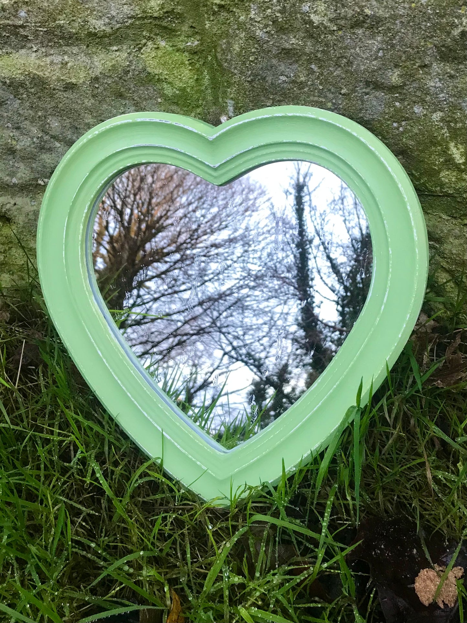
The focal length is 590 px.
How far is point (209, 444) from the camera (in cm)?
57.0
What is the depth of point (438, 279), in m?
0.615
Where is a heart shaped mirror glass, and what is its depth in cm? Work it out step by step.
Location: (231, 285)
Edge pixels: (94, 225), (348, 332)
Size in the image = √((348 − 94)² + (332 − 225)²) = 276 px
Physical size ≈ 26.4 cm
Depth = focal length × physical size / size in the image = 590 × 26.4 / 276 = 56.4 cm
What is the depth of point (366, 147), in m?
0.521
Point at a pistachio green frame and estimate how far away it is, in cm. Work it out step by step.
Location: (224, 168)
Edge pixels: (68, 349), (417, 199)
Size in the image = √((417 − 68)² + (349 − 199)²) = 380 px
Physical size ≈ 35.7 cm
Depth = focal length × physical size / size in the image = 590 × 35.7 / 380 = 55.4 cm
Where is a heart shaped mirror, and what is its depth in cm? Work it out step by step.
Location: (230, 284)
Edge pixels: (40, 262), (420, 303)
Size in the image = √((420 − 40)² + (303 − 262)²) = 382 px
Physical size ≈ 36.5 cm
Depth = focal length × physical size / size in the image = 590 × 36.5 / 382 = 56.4 cm
